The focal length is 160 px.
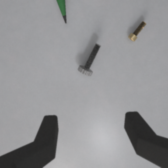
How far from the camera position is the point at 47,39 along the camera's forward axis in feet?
0.825

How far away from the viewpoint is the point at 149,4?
0.796 ft

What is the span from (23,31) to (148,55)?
0.657 ft

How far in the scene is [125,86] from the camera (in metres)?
0.289

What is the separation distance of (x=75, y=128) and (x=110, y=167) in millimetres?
128

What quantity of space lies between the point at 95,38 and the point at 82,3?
52mm

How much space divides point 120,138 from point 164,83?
0.135 meters

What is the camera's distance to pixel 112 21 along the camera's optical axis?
248 millimetres

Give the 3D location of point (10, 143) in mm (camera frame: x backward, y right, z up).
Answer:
(-318, -143, -117)

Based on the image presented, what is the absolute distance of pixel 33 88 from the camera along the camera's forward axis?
0.279m

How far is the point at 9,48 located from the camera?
253 mm

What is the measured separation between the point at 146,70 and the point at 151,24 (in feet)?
0.242

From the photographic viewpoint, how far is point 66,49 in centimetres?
25.9

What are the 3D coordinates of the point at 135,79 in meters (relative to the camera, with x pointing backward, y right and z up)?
(-0.285, 0.089, 0.008)

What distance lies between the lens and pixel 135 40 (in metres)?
0.261

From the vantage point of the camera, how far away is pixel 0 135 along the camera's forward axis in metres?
0.310

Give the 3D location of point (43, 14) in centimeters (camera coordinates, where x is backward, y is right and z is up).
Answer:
(-23.8, -5.9, 10.2)
